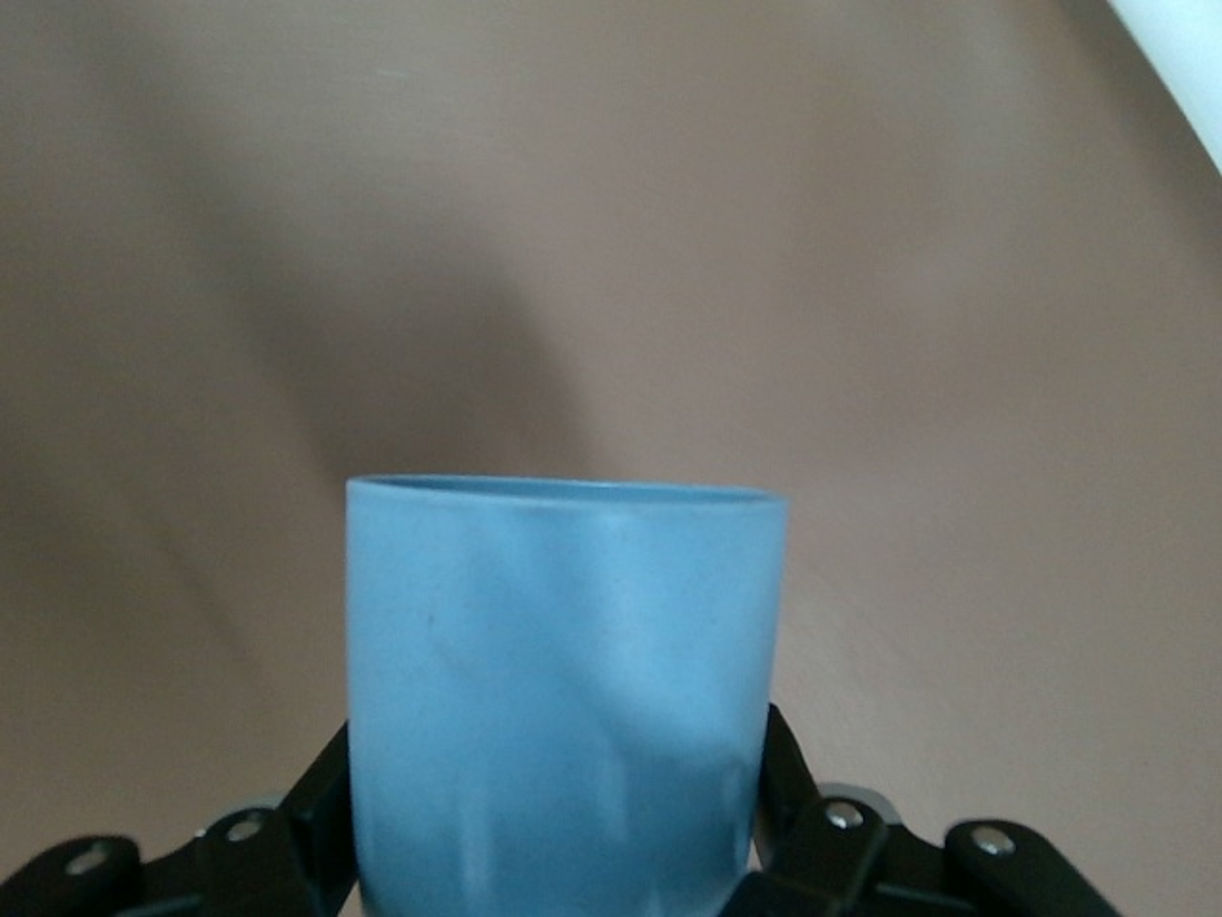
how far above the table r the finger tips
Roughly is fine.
148 mm
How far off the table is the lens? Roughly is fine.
312 mm
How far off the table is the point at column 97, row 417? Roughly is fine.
0 mm
